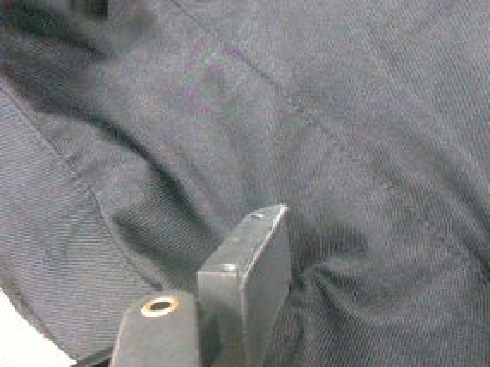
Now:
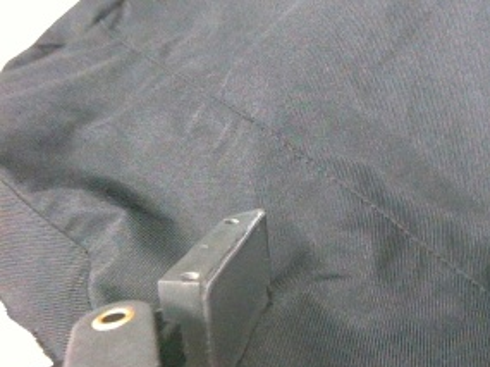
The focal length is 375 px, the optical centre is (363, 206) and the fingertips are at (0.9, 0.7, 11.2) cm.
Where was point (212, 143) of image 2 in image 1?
[220, 95]
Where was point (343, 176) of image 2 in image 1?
[358, 151]
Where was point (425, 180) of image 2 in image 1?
[444, 163]
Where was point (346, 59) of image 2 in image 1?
[376, 22]
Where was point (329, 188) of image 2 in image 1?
[343, 163]
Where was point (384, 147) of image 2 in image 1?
[405, 123]
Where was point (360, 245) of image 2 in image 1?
[370, 229]
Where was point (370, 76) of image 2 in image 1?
[399, 45]
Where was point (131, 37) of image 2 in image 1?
out of view
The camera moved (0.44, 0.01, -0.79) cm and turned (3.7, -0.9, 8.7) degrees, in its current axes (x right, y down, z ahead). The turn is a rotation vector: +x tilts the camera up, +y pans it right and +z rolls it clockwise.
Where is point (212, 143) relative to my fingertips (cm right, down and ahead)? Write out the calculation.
Match in image 1: (220, 95)
Lens distortion: small
With the camera's turn undone = (220, 95) rotated by (-3.7, 0.9, -8.7) degrees = (216, 143)
Parallax in x = 216 - 212 = 4 px, too small to triangulate
Depth by eye ≈ 15.5 cm
Right of the camera = (x - centre x) · depth / focal length = (212 - 363) · 15.5 / 375 = -6.2 cm
Down from the camera = (y - centre y) · depth / focal length = (143 - 206) · 15.5 / 375 = -2.6 cm
From the fingertips = (right, down, depth) - fingertips = (-6.2, -2.6, 15.5) - (0.9, 0.7, 11.2) = (-7.1, -3.3, 4.3) cm
Between the fingers? no
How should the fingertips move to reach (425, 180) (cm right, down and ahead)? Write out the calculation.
Match in image 1: (444, 163)
Lens distortion: small
With the camera's turn undone = (444, 163) rotated by (-3.7, 0.9, -8.7) degrees = (444, 175)
Parallax in x = 444 - 425 = 19 px
Pixels from centre = 444 - 363 = 81 px
Depth = (focal length · move right - pixels from centre · move ahead) / parallax = (375 · 0.44 - 81 · (-0.79)) / 19 = (165 - (-63.99)) / 19 = 228.99 / 19 = 12.1 cm
Right of the camera = (x - centre x) · depth / focal length = (425 - 363) · 12.1 / 375 = 2.0 cm
Down from the camera = (y - centre y) · depth / focal length = (180 - 206) · 12.1 / 375 = -0.8 cm
From the fingertips = (right, down, depth) - fingertips = (2.0, -0.8, 12.1) - (0.9, 0.7, 11.2) = (1.1, -1.5, 0.9) cm
Between the fingers? maybe
